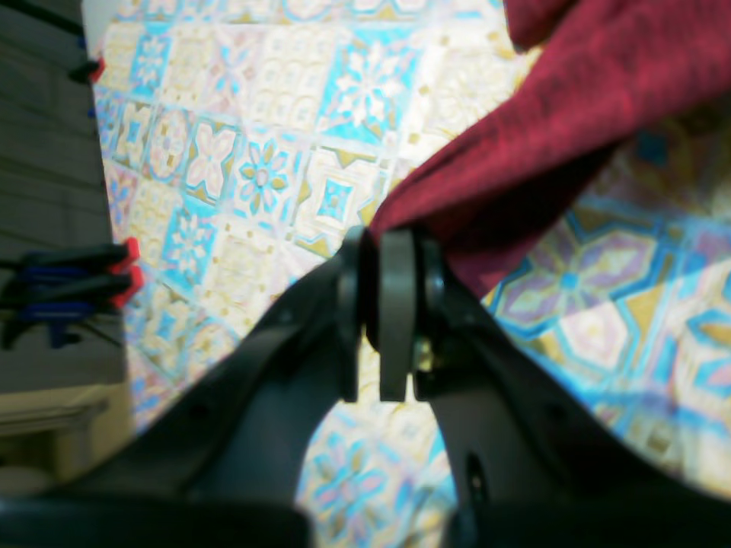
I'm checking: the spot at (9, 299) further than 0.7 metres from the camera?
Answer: No.
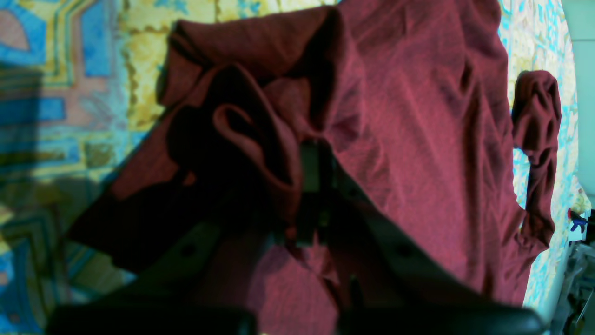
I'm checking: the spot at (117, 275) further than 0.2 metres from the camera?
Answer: No.
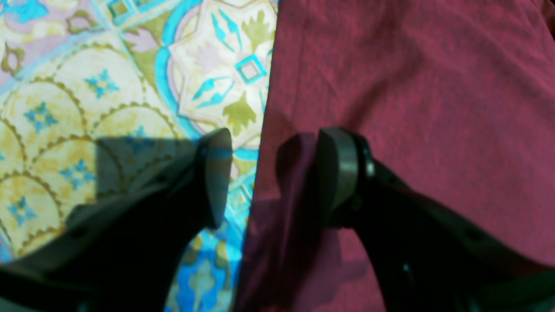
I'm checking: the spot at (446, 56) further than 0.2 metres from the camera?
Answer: No.
